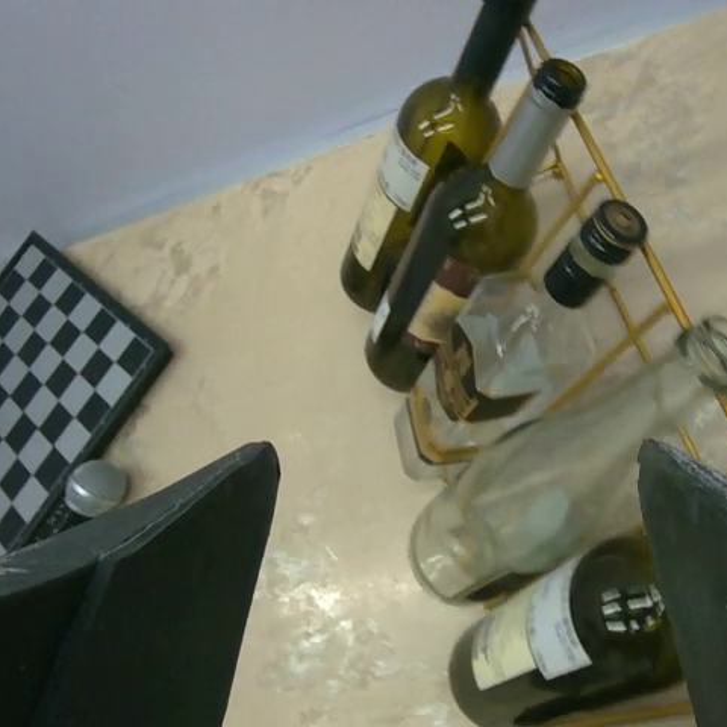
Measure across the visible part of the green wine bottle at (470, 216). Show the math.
True size ≈ 7.1 cm
Opposite edges: (436, 187), (521, 261)
Size in pixels = sqrt((521 - 436)^2 + (261 - 187)^2) = 113 px
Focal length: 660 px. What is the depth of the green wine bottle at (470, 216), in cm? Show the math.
Depth = focal length * true size / size in pixels = 660 * 7.1 / 113 = 41.5 cm
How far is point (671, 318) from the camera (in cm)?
52.2
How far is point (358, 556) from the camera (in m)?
0.551
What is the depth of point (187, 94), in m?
0.668
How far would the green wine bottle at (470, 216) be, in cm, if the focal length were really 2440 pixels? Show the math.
Depth = focal length * true size / size in pixels = 2440 * 7.1 / 113 = 153.3 cm
